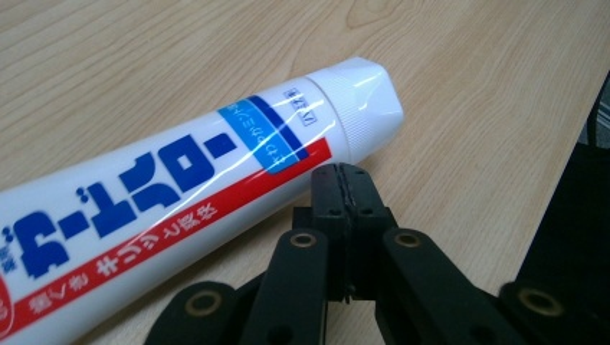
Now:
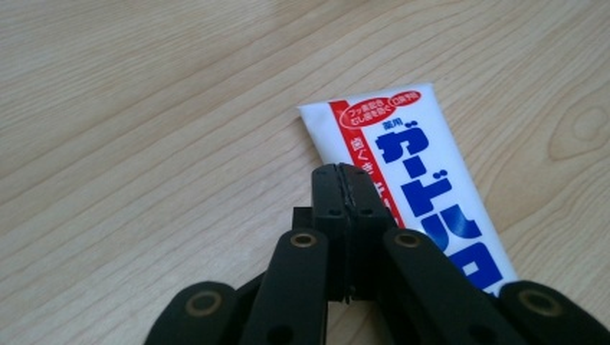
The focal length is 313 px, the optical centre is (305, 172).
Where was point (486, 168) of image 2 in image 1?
[294, 39]
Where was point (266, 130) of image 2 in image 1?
[85, 31]
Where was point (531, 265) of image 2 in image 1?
hidden
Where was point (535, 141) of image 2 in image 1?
[335, 16]
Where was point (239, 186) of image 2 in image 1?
[60, 78]
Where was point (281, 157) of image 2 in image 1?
[101, 51]
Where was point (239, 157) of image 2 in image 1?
[58, 55]
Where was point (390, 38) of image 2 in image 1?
out of view
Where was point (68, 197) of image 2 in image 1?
out of view
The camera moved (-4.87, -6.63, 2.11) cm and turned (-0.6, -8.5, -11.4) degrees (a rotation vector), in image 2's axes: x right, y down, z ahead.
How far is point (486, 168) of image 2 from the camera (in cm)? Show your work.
Same point in image 1: (294, 39)
Lens distortion: small
With the camera's turn undone = (294, 39) rotated by (0.6, 8.5, 11.4) degrees = (368, 39)
Shift in y = 39 - 168 = -129 px
Pixels from centre = 39 - 172 = -133 px
Depth = (focal length · move down - pixels from centre · move ahead) / shift = (313 · (-6.63) - (-133) · 2.11) / (-129) = (-2075.19 - (-280.63)) / (-129) = -1794.56 / (-129) = 13.9 cm
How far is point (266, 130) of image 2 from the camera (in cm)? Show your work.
Same point in image 1: (85, 31)
Lens distortion: small
With the camera's turn undone = (85, 31) rotated by (0.6, 8.5, 11.4) degrees = (176, 5)
Shift in y = 5 - 130 = -125 px
Pixels from centre = 5 - 172 = -167 px
Depth = (focal length · move down - pixels from centre · move ahead) / shift = (313 · (-6.63) - (-167) · 2.11) / (-125) = (-2075.19 - (-352.37)) / (-125) = -1722.82 / (-125) = 13.8 cm
